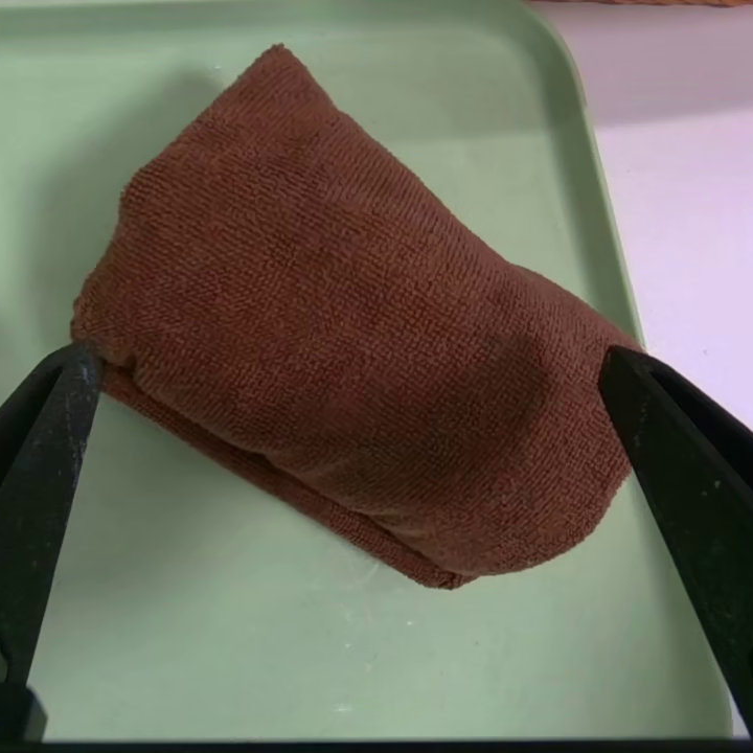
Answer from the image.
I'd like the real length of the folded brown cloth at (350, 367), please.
Measured end to end, the folded brown cloth at (350, 367) is approximately 0.123 m.
